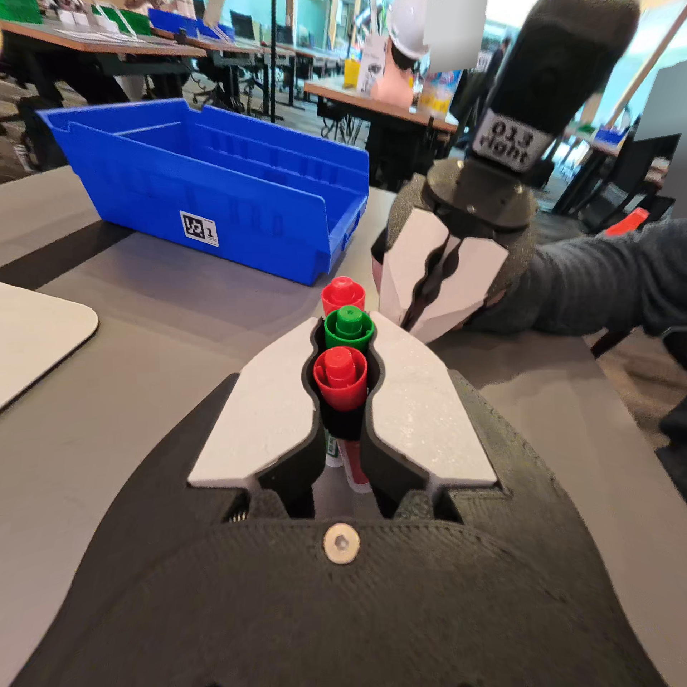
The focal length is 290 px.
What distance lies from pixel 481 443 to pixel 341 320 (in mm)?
58

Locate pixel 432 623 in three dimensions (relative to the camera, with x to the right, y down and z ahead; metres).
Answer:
(0.013, 0.042, 0.044)

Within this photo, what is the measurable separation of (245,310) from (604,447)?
0.35 metres

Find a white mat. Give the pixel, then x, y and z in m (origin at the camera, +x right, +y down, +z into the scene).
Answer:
[33,334], at (-0.233, -0.007, 0.216)

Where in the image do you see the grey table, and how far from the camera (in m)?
(148, 371), 0.219 m

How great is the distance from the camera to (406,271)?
15.9 cm

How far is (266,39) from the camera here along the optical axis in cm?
466.5

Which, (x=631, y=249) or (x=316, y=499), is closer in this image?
(x=316, y=499)

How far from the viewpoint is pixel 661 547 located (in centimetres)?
20.2

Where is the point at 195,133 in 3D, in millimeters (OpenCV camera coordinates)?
(-221, -313, 430)

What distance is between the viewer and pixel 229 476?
0.06 m

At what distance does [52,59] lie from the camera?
5.063 ft

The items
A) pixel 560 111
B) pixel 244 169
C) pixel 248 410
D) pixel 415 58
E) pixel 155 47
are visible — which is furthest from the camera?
pixel 155 47

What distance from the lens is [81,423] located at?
18.4cm

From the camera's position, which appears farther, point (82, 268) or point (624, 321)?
point (624, 321)

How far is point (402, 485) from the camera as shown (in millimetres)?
67

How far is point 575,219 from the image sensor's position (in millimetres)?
3595

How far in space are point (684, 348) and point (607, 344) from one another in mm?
452

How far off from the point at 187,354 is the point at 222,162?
36.0 cm

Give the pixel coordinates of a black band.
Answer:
(340,424)

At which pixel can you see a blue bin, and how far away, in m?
(208, 178), 0.264 m
